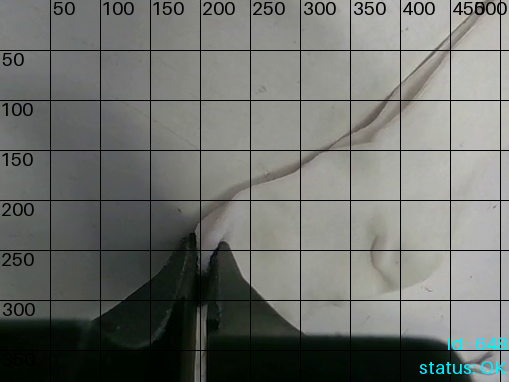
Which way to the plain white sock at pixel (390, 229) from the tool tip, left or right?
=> The answer is right.
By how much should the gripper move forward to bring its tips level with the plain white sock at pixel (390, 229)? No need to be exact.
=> Looks like 0.04 meters.
